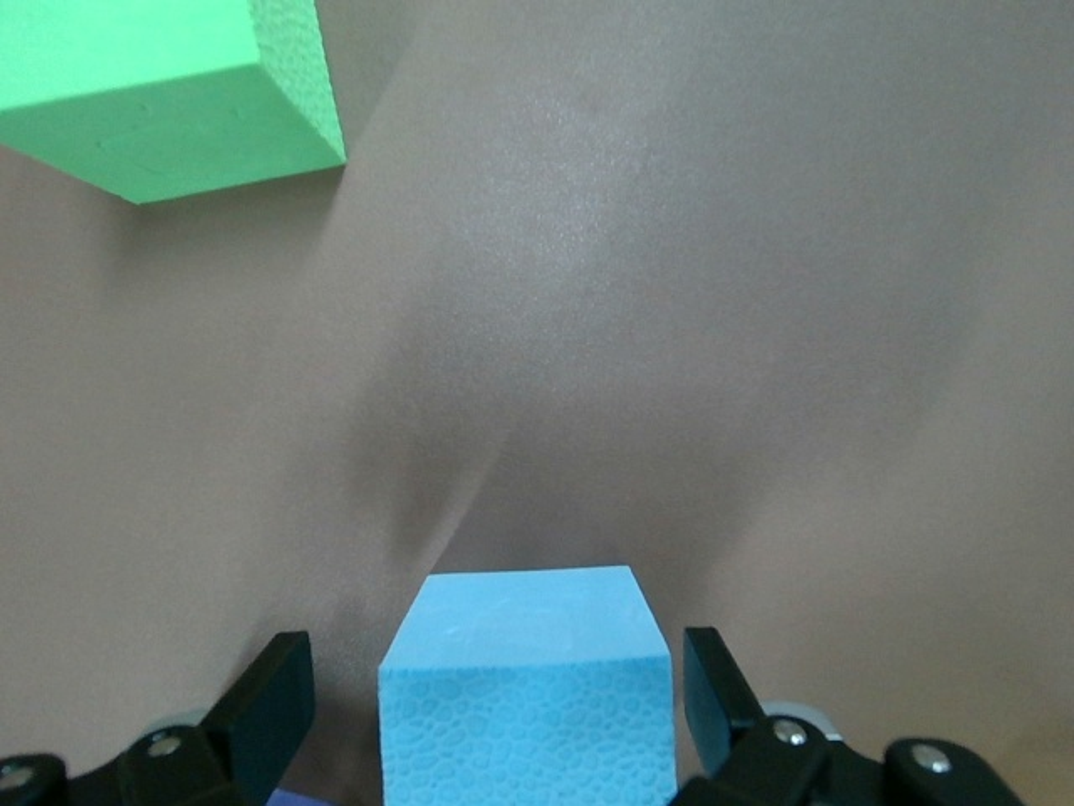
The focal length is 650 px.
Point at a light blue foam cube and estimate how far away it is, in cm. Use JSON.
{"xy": [527, 679], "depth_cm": 13.0}
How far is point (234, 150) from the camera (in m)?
0.159
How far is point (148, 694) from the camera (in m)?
0.190
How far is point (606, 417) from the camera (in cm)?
18.7
